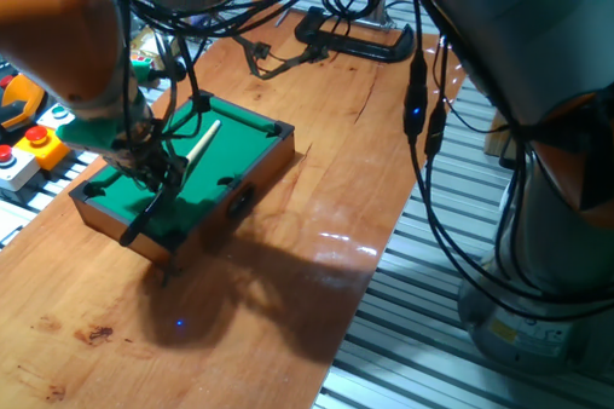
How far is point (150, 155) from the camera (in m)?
0.796
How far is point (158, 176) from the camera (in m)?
0.855
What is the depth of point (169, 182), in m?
0.882
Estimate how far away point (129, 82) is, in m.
0.673
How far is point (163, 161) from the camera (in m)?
0.824
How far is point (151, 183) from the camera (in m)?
0.922
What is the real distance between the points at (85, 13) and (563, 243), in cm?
58.6
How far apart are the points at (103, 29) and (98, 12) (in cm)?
1.8
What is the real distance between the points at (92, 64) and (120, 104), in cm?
9.0
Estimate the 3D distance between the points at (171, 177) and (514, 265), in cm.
52.1
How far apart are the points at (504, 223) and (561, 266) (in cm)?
8.9
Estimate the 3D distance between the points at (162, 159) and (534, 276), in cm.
53.4
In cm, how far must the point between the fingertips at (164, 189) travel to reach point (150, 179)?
3.1
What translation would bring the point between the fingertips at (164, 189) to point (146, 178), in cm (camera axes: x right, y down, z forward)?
-2.3, -1.6, -3.0
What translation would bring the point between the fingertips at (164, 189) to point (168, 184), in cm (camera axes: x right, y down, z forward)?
1.8, -0.5, -5.4
